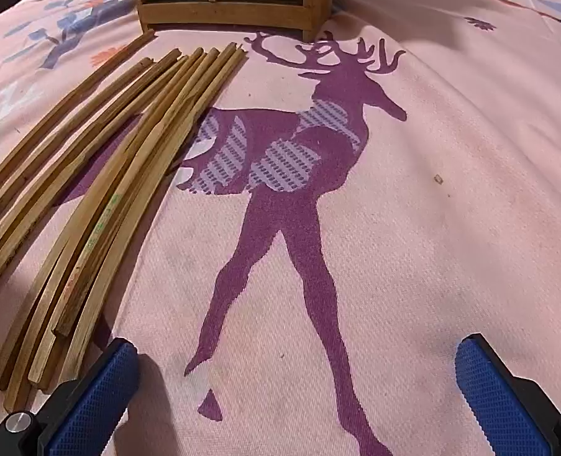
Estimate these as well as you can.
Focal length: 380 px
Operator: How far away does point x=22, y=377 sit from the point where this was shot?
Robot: Around 10.2 cm.
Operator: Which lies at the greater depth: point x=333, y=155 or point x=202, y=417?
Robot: Point x=333, y=155.
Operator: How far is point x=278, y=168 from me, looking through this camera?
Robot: Around 15.4 cm.
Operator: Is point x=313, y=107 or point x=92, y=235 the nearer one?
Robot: Point x=92, y=235.
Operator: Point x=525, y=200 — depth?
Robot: Around 13.2 cm.
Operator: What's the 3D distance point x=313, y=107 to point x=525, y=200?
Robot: Around 10.6 cm.
